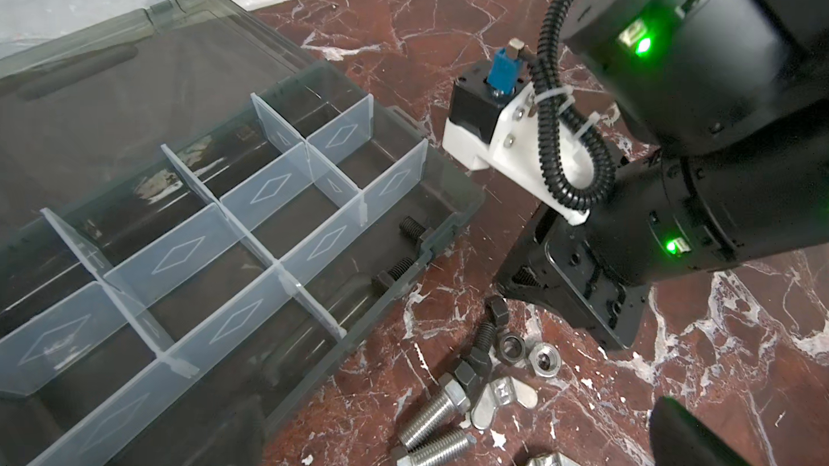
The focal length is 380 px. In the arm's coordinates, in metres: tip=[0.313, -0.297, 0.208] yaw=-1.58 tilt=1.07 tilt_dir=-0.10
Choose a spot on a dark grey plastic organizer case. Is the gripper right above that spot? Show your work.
Dark grey plastic organizer case: at (187, 293)
Going straight down, the gripper lands at: (410, 460)
Gap right in the image ≈ -0.168 m
Gap up in the image ≈ 0.097 m
Image right, in the arm's axes = (cos(yaw), sin(yaw)) = (cos(-1.58), sin(-1.58)) = (-0.009, -1.000)
Image up, in the arm's axes = (-sin(yaw), cos(yaw)) = (1.000, -0.009)
Move = gap right * image right + gap up * image up = -0.168 * (-0.009, -1.000) + 0.097 * (1.000, -0.009) = (0.099, 0.167) m
Goal = tip + move = (0.313, -0.297) + (0.099, 0.167) = (0.412, -0.130) m
Length of the move = sqrt(0.099^2 + 0.167^2) = 0.194 m
Lined up (within 0.02 m)? 0.194 >= 0.02, so no
